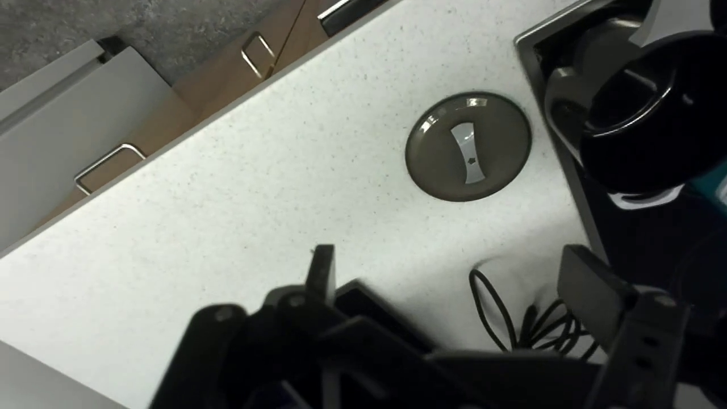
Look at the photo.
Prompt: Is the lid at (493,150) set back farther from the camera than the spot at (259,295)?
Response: no

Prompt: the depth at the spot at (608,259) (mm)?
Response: 465 mm

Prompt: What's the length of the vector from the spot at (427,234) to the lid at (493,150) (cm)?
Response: 11.9 cm

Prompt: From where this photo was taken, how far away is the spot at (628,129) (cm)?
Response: 34.2 cm

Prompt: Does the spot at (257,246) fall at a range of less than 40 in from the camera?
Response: yes

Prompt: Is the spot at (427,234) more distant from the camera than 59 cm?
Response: no

